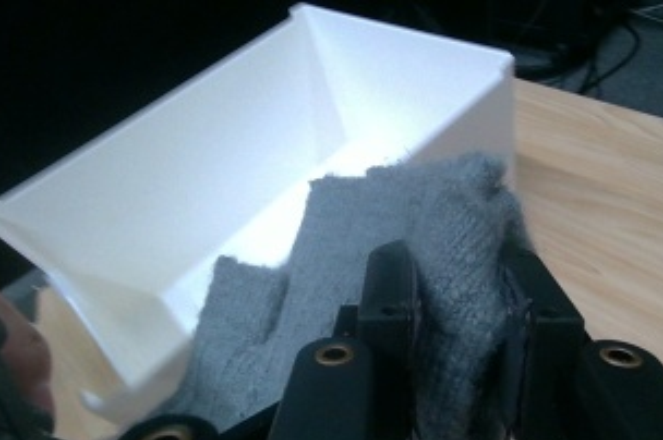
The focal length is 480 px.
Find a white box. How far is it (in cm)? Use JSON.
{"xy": [350, 92], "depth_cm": 43.0}
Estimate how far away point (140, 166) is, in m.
0.355
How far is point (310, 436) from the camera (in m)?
0.052
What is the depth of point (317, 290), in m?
0.099
